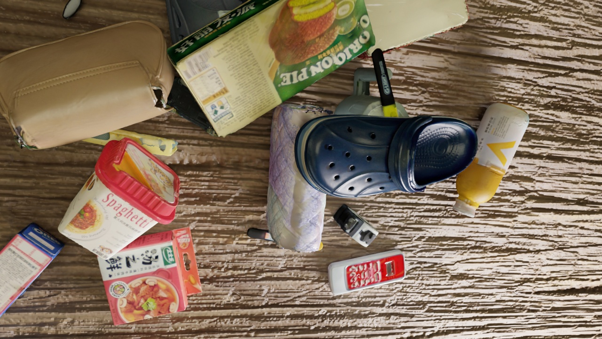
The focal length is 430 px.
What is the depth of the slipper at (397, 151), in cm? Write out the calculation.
Edge pixels: (294, 156), (475, 156)
True span across the view ≈ 22.1 cm
Apparent span = 475 - 294 = 181 px
Depth = focal length * true span / apparent span = 430 * 22.1 / 181 = 52.5 cm
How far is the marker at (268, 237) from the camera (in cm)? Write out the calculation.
Edge pixels: (246, 231), (323, 245)
True span across the view ≈ 12.4 cm
Apparent span = sqrt((323 - 246)^2 + (245 - 231)^2) = 78 px
Depth = focal length * true span / apparent span = 430 * 12.4 / 78 = 68.4 cm
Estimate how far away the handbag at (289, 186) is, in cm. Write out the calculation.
Edge pixels: (302, 104), (293, 250)
True span across the view ≈ 20.5 cm
Apparent span = sqrt((302 - 293)^2 + (250 - 104)^2) = 146 px
Depth = focal length * true span / apparent span = 430 * 20.5 / 146 = 60.4 cm
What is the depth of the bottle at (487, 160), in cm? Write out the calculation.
Edge pixels: (512, 105), (464, 214)
True span across the view ≈ 19.6 cm
Apparent span = sqrt((512 - 464)^2 + (214 - 105)^2) = 119 px
Depth = focal length * true span / apparent span = 430 * 19.6 / 119 = 70.8 cm
